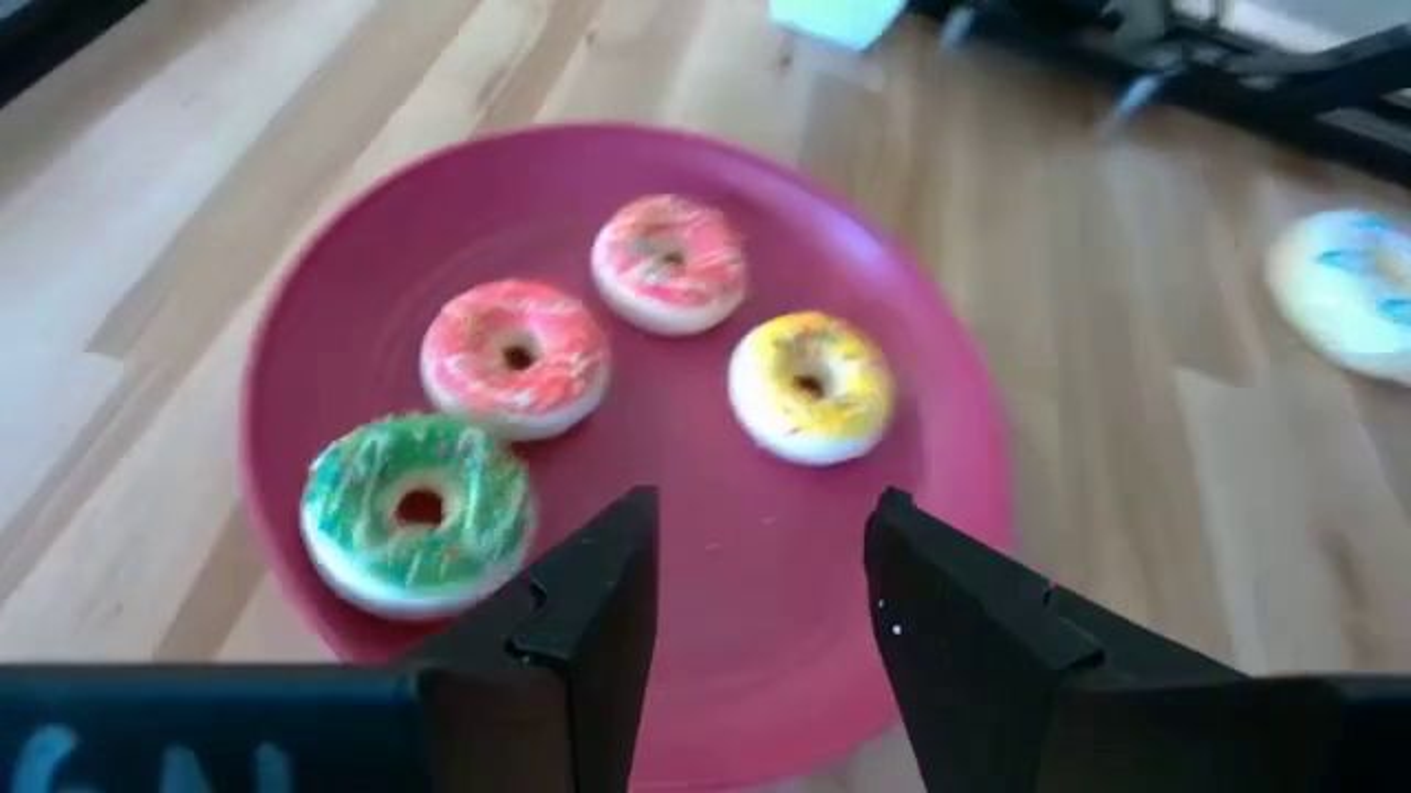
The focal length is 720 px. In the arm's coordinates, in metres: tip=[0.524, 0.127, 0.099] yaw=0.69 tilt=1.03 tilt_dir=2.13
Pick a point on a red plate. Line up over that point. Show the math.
Red plate: at (772, 694)
Spot straight below the gripper: (689, 679)
Error right in the image ≈ 0.019 m
Error up in the image ≈ -0.003 m
Image right, in the arm's axes = (cos(yaw), sin(yaw)) = (cos(0.69), sin(0.69)) = (0.771, 0.637)
Image up, in the arm's axes = (-sin(yaw), cos(yaw)) = (-0.637, 0.771)
Move = error right × image right + error up × image up = 0.019 × (0.771, 0.637) + (-0.003) × (-0.637, 0.771) = (0.017, 0.010) m
Target = tip + move = (0.524, 0.127) + (0.017, 0.010) = (0.541, 0.137) m
Length of the move = √(0.017² + 0.010²) = 0.01972 m
Lined up before the move (within 0.02 m)? 0.01972 < 0.02, so yes
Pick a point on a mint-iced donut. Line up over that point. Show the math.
Mint-iced donut: at (419, 503)
Spot straight below the gripper: (689, 679)
Error right in the image ≈ -0.068 m
Error up in the image ≈ 0.034 m
Image right, in the arm's axes = (cos(yaw), sin(yaw)) = (cos(0.69), sin(0.69)) = (0.771, 0.637)
Image up, in the arm's axes = (-sin(yaw), cos(yaw)) = (-0.637, 0.771)
Move = error right × image right + error up × image up = -0.068 × (0.771, 0.637) + 0.034 × (-0.637, 0.771) = (-0.074, -0.017) m
Target = tip + move = (0.524, 0.127) + (-0.074, -0.017) = (0.450, 0.110) m
Length of the move = √((-0.074)² + (-0.017)²) = 0.076 m
Lined up before the move (within 0.02 m)? 0.076 ≥ 0.02, so no
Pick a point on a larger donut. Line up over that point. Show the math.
Larger donut: at (1339, 256)
Spot straight below the gripper: (689, 679)
Error right in the image ≈ 0.274 m
Error up in the image ≈ 0.182 m
Image right, in the arm's axes = (cos(yaw), sin(yaw)) = (cos(0.69), sin(0.69)) = (0.771, 0.637)
Image up, in the arm's axes = (-sin(yaw), cos(yaw)) = (-0.637, 0.771)
Move = error right × image right + error up × image up = 0.274 × (0.771, 0.637) + 0.182 × (-0.637, 0.771) = (0.095, 0.315) m
Target = tip + move = (0.524, 0.127) + (0.095, 0.315) = (0.619, 0.442) m
Length of the move = √(0.095² + 0.315²) = 0.329 m
Lined up before the move (within 0.02 m)? 0.329 ≥ 0.02, so no
